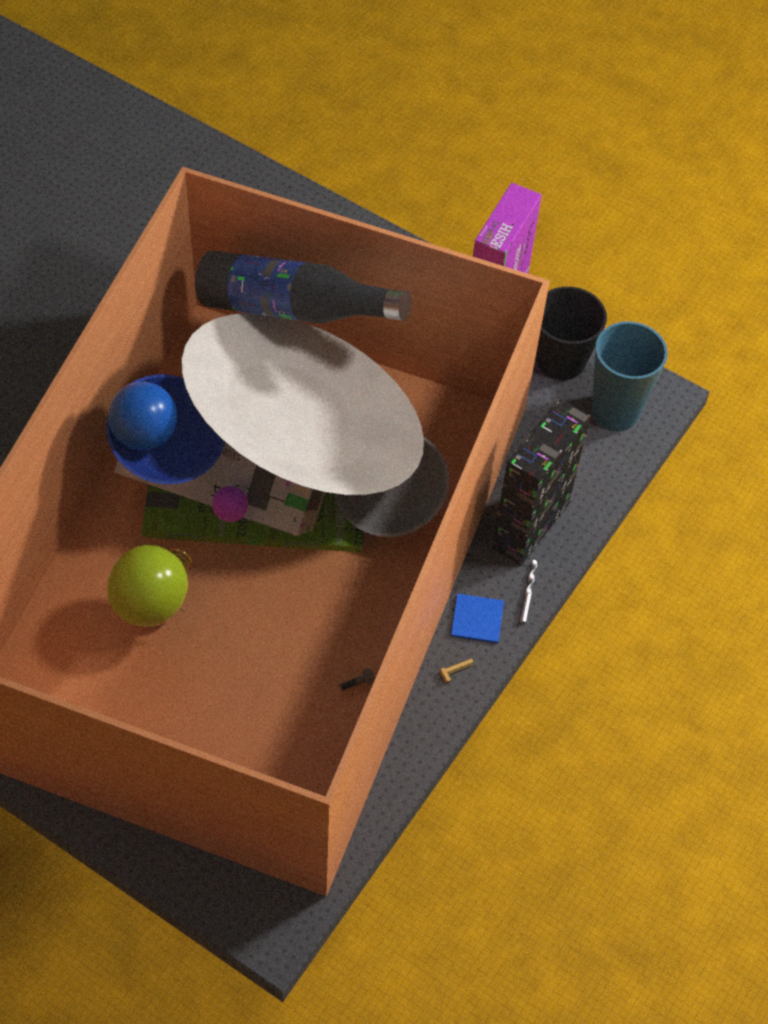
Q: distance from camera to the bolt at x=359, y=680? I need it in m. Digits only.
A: 1.67
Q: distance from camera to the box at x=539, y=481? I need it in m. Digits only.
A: 1.63
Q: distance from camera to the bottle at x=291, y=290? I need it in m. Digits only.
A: 1.71
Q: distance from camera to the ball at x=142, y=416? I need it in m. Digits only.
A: 1.61
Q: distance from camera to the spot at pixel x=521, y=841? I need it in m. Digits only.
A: 2.37
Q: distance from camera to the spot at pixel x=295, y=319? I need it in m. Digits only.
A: 1.74
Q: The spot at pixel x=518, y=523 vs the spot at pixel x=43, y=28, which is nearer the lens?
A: spot at pixel x=518, y=523
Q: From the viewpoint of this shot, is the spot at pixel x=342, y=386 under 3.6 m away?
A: yes
